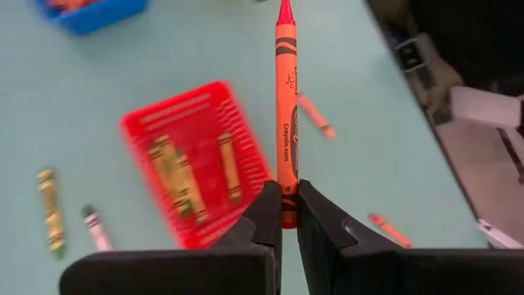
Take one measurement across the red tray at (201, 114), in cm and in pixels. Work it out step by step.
Physical size ≈ 12.9 cm
Opposite edges: (150, 188), (255, 138)
Size in the image = √((255 − 150)² + (188 − 138)²) = 116 px
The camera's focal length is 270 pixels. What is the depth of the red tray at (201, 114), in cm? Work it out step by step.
Distance = focal length × physical size / size in the image = 270 × 12.9 / 116 = 30.0 cm
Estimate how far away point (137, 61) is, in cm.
30.9
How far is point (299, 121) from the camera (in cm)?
36.6
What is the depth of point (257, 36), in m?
0.361
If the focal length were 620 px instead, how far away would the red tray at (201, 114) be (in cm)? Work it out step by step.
Distance = focal length × physical size / size in the image = 620 × 12.9 / 116 = 68.9 cm
